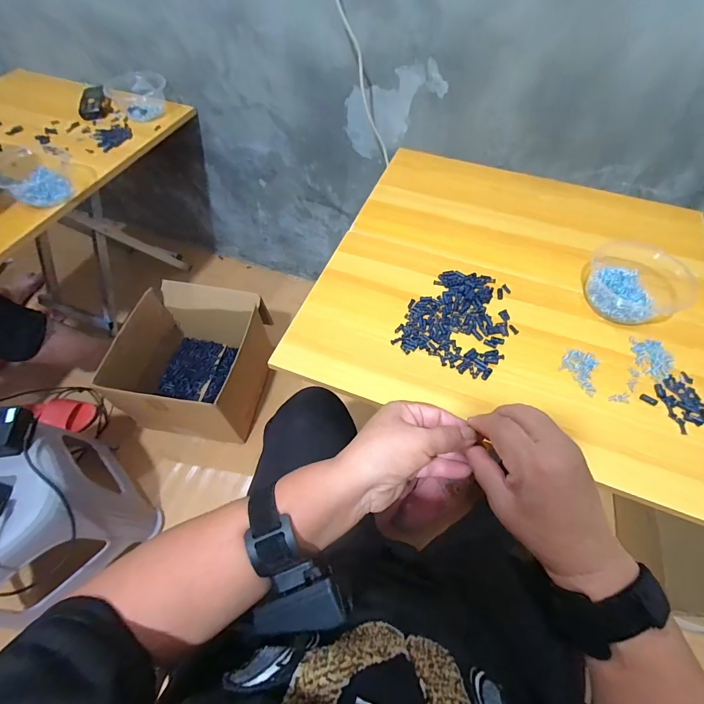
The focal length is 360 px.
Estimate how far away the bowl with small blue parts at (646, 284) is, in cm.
52.3
